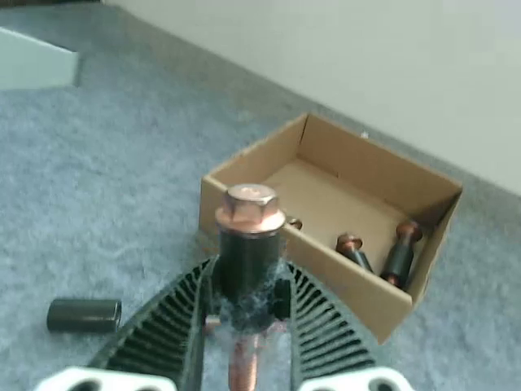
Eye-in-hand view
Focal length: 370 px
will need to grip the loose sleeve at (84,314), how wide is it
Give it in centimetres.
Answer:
1.8 centimetres
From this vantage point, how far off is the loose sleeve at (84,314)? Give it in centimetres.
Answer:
19.6 centimetres
